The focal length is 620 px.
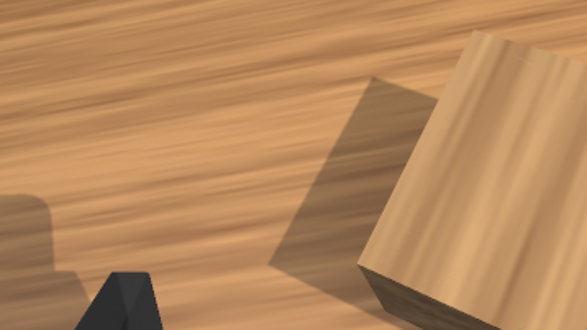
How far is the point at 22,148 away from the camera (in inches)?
9.36

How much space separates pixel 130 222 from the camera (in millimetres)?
213

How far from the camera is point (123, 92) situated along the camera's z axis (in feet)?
0.779

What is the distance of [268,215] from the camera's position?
0.201 metres

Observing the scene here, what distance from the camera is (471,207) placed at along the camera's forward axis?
134mm

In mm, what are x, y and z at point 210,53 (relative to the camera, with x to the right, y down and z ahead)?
(-31, -42, 235)

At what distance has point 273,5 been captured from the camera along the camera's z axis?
9.37 inches

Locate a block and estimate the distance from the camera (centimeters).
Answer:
[518, 207], 13.1 centimeters

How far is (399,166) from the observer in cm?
19.6

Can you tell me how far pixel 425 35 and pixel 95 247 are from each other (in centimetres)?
13.2

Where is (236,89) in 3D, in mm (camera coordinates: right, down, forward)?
(-20, -27, 225)

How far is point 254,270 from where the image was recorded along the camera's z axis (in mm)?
194
